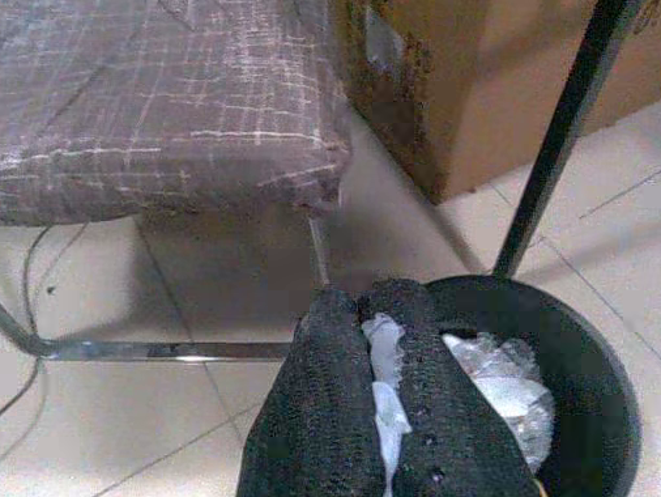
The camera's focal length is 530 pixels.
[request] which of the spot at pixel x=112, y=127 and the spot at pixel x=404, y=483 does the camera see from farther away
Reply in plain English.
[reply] That would be the spot at pixel x=112, y=127.
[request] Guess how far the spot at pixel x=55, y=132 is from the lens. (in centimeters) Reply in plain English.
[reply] It's about 38.4cm away.
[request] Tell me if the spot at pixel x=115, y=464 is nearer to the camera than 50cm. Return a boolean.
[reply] false
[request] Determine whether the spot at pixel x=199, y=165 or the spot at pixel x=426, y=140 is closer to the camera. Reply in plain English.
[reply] Closer: the spot at pixel x=199, y=165
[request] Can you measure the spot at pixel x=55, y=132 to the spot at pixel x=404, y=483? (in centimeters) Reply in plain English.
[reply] Best guess: 40.1cm.
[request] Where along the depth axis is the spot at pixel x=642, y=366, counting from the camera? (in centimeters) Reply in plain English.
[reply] Looks like 70.3cm.
